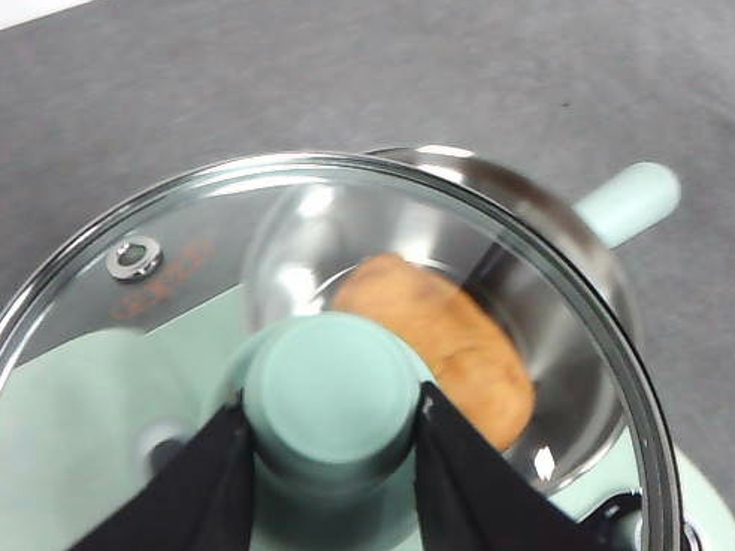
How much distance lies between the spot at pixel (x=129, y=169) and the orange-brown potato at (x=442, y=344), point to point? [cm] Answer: approximately 32.8 cm
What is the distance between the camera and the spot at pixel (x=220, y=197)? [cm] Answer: approximately 17.1 cm
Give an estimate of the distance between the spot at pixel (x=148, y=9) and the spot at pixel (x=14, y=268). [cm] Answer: approximately 25.1 cm
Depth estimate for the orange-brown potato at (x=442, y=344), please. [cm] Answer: approximately 18.5 cm
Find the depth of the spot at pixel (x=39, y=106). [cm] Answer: approximately 46.1 cm
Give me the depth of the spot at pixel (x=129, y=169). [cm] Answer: approximately 44.5 cm
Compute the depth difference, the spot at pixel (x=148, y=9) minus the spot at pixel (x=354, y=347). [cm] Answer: approximately 41.7 cm
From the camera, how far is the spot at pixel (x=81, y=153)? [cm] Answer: approximately 44.5 cm
